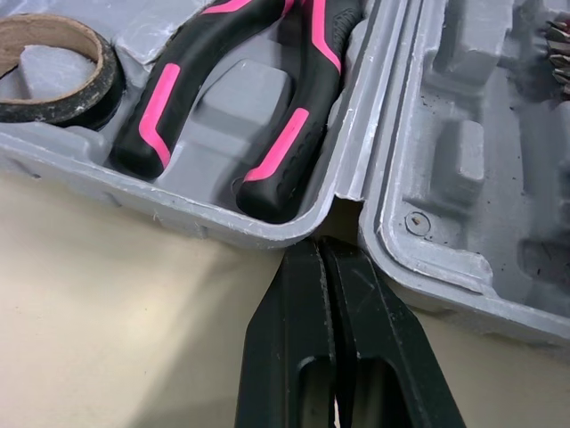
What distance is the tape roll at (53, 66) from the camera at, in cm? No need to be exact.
Roughly 10 centimeters

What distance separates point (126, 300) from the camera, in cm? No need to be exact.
Roughly 9 centimeters

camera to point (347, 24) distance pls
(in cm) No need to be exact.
Roughly 12 centimeters

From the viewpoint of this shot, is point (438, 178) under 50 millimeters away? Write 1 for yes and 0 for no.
0

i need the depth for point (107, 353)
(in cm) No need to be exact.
Roughly 8 centimeters

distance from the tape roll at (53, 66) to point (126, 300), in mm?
Roughly 71 millimeters

